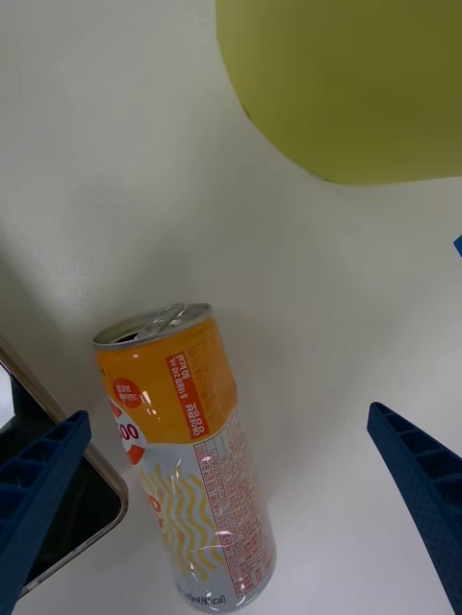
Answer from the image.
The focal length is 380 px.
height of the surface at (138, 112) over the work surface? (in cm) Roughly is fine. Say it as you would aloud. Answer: Zero centimetres.
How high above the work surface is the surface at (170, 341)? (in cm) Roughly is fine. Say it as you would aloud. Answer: Five centimetres.
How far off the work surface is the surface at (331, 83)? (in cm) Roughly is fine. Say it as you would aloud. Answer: Seven centimetres.
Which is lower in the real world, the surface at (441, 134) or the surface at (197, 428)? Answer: The surface at (197, 428).
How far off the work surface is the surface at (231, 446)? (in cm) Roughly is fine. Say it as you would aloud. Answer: Five centimetres.
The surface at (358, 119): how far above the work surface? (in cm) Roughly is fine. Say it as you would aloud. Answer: Seven centimetres.
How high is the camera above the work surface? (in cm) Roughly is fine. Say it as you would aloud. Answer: Nineteen centimetres.
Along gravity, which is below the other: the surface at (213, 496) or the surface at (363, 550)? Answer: The surface at (363, 550).
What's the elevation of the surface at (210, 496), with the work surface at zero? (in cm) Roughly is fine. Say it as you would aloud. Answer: Five centimetres.
